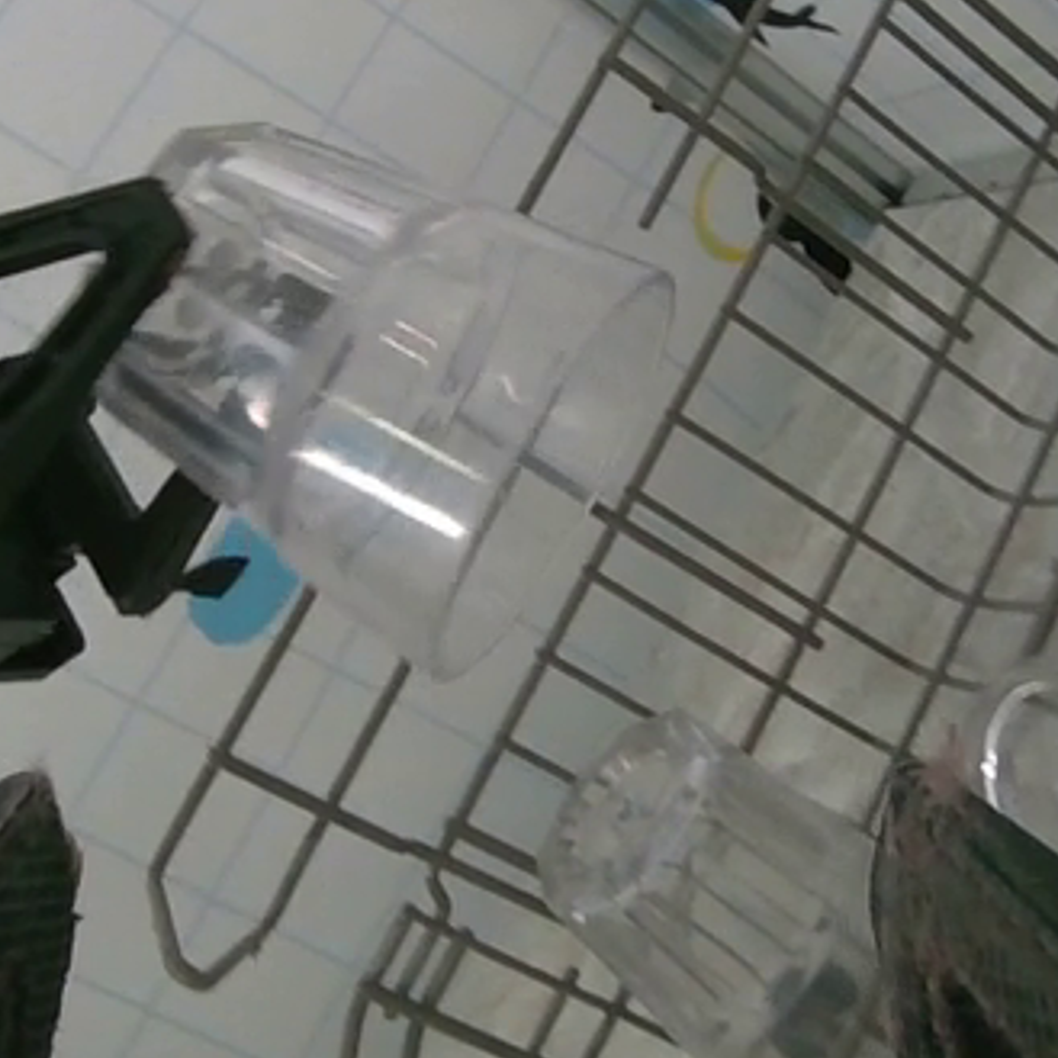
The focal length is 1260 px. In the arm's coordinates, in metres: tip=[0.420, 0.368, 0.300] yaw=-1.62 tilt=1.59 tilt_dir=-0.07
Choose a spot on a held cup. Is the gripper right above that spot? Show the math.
Held cup: at (384, 435)
Where the gripper would land: right of the image
Gap right in the image: about -0.027 m
Gap up in the image: about 0.112 m
Image right, in the arm's axes = (cos(yaw), sin(yaw)) = (cos(-1.62), sin(-1.62)) = (-0.049, -0.999)
Image up, in the arm's axes = (-sin(yaw), cos(yaw)) = (0.999, -0.049)
Move = gap right * image right + gap up * image up = -0.027 * (-0.049, -0.999) + 0.112 * (0.999, -0.049) = (0.113, 0.021) m
Goal = tip + move = (0.420, 0.368) + (0.113, 0.021) = (0.533, 0.389) m
Distance to move = sqrt(0.113^2 + 0.021^2) = 0.115 m
Lined up (within 0.02 m)? 0.115 >= 0.02, so no
